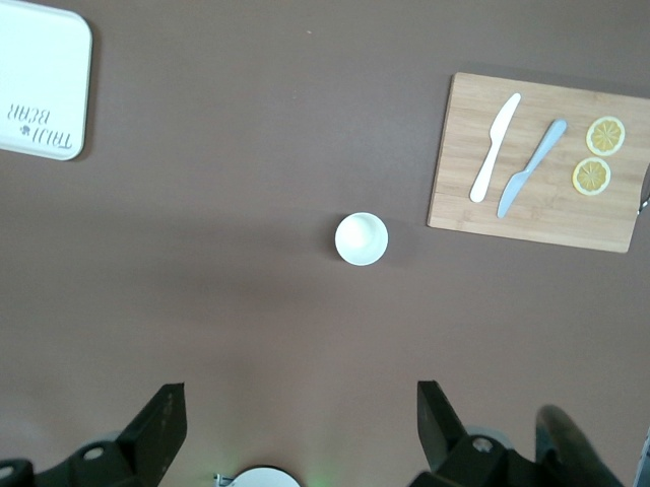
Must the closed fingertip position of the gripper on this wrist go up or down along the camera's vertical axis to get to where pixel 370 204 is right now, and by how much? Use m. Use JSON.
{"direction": "up", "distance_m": 0.126}

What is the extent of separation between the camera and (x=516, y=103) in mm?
599

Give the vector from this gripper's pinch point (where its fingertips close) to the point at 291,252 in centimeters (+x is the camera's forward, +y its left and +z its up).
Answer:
(48.9, 4.8, 4.8)

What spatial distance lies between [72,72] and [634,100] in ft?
2.84

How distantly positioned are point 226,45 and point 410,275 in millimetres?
467

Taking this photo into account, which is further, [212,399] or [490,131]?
[212,399]

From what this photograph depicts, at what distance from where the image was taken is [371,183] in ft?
2.08

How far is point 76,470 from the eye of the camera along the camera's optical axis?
97 millimetres

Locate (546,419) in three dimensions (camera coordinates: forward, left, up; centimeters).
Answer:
(15.6, -8.8, -7.0)

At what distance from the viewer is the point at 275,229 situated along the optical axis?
64.7cm

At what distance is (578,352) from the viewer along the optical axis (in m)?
0.68

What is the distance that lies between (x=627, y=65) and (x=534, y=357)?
48.9cm

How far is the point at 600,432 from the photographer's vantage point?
2.293 feet

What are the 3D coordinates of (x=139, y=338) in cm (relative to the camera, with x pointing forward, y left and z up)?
(68.0, 32.6, -16.2)

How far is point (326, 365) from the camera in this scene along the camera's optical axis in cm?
68.5

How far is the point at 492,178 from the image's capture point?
24.30 inches

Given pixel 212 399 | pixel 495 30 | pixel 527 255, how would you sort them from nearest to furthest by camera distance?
pixel 495 30
pixel 527 255
pixel 212 399

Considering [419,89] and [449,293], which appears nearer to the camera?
[419,89]

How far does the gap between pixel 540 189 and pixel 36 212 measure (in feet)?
2.70

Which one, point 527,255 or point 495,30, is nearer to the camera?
point 495,30

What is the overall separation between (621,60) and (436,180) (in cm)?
33.3

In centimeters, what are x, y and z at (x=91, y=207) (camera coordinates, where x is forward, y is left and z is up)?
(64.3, 38.8, 6.2)

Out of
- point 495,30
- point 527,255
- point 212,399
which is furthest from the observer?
point 212,399

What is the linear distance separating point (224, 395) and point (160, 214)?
0.33 m

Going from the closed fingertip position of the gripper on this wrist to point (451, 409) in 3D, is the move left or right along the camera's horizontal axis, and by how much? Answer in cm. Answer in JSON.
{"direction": "right", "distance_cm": 5.0}

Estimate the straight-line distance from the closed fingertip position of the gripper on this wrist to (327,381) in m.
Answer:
0.56

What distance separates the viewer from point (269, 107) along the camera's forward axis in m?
0.61
